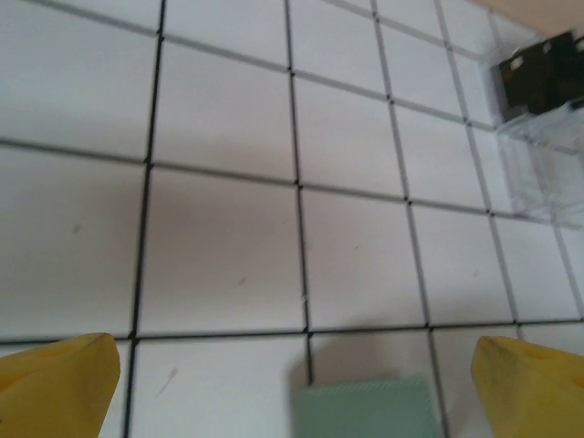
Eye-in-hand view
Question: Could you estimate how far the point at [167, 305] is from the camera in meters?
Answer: ~0.195 m

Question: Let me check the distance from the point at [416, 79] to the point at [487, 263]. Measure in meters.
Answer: ~0.188 m

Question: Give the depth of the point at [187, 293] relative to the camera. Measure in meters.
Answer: ~0.201 m

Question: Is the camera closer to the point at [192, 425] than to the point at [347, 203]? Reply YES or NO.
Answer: YES

